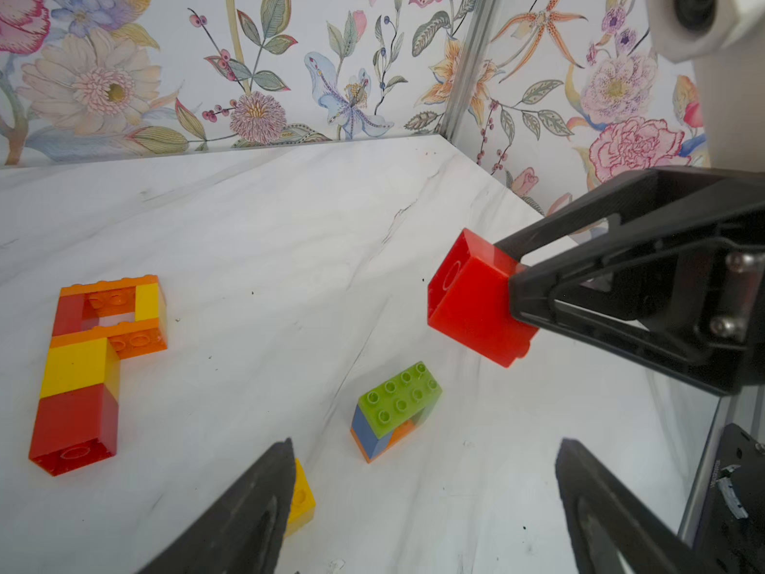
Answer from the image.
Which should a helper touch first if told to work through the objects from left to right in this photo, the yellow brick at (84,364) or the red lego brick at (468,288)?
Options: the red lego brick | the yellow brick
the yellow brick
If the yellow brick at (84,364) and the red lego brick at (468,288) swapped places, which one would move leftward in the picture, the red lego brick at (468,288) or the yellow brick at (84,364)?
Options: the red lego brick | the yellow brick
the red lego brick
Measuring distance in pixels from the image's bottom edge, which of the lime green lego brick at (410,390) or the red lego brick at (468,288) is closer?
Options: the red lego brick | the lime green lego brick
the lime green lego brick
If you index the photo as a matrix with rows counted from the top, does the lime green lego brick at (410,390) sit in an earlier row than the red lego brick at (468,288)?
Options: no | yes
no
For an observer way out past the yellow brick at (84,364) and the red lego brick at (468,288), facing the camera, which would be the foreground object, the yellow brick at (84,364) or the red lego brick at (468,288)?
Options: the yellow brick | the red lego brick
the yellow brick
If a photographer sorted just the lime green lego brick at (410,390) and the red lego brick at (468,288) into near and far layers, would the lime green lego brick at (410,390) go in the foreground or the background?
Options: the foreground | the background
the background
